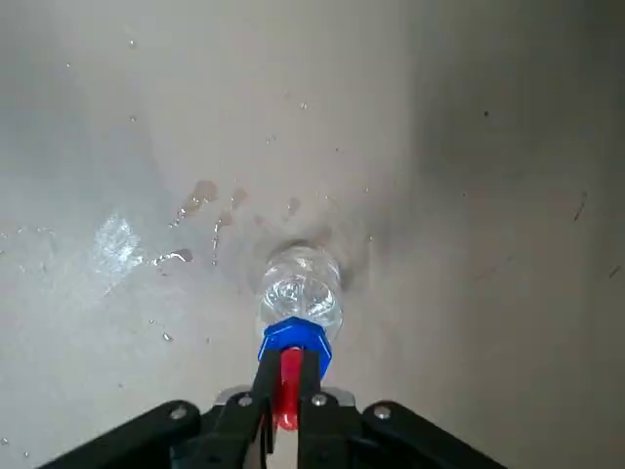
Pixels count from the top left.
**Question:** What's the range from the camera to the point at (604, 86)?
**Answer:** Approximately 24.8 cm

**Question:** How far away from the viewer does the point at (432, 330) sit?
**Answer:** Approximately 29.5 cm

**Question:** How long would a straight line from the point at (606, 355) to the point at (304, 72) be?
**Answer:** Approximately 31.7 cm

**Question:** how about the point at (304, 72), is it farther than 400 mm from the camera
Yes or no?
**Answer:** No

